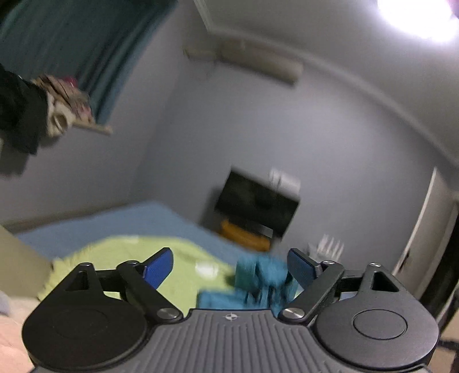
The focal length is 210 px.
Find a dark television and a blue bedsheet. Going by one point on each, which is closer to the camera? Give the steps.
Dark television: pixel (244, 198), depth ≈ 235.7 cm
Blue bedsheet: pixel (58, 240), depth ≈ 54.6 cm
Comparison: 54.6 < 235.7
Closer to the camera: blue bedsheet
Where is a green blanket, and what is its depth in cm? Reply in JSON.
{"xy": [196, 271], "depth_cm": 87.1}
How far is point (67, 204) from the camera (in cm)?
172.8
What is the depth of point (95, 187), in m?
2.08
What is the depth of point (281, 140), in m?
2.39
